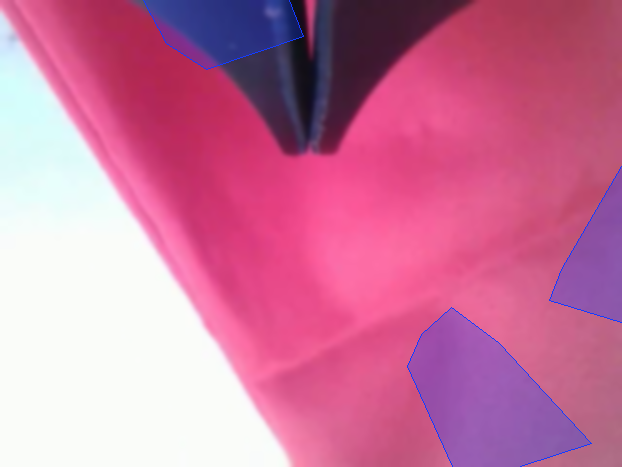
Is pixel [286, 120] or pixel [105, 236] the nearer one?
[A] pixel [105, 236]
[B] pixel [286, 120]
B
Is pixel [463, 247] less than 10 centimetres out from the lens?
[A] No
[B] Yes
A
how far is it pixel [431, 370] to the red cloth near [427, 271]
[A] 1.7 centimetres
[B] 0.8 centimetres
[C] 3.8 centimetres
C
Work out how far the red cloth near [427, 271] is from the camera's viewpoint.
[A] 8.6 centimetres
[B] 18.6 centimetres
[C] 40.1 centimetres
B
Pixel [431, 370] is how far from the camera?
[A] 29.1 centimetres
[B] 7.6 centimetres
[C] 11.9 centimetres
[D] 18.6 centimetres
D
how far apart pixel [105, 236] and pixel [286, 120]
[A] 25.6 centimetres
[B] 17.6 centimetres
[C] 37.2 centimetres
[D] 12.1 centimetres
D
